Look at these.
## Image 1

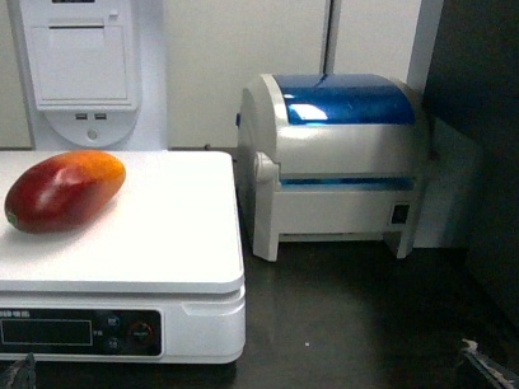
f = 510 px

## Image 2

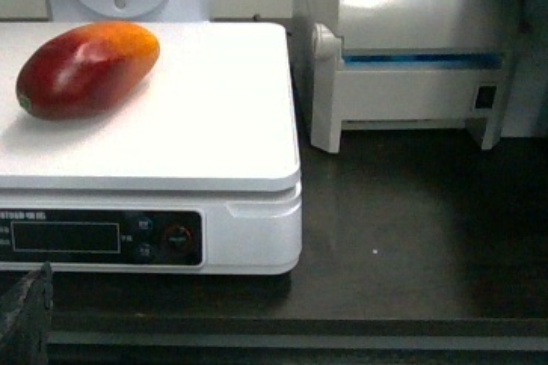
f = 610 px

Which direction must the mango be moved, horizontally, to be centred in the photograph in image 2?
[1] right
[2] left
[1] right
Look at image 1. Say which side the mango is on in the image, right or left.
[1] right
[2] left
[2] left
